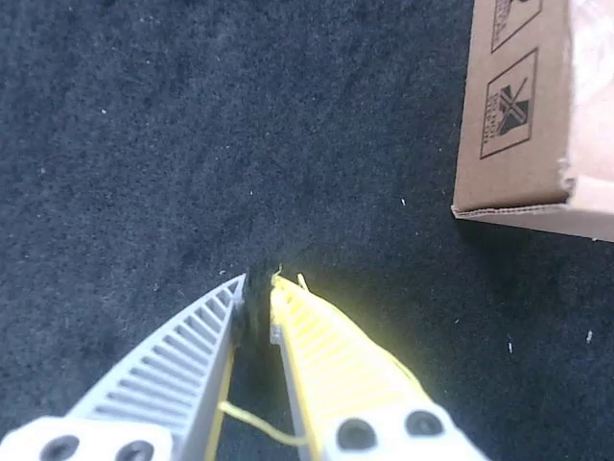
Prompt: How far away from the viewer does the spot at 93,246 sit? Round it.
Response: 13 centimeters

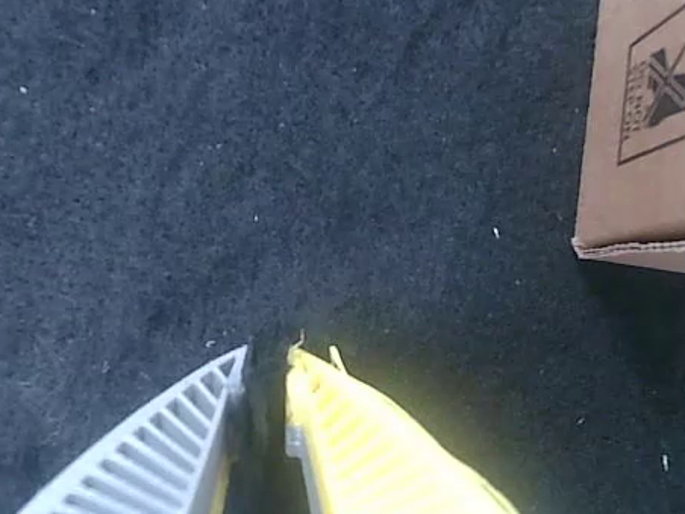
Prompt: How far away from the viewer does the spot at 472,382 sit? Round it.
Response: 14 centimeters

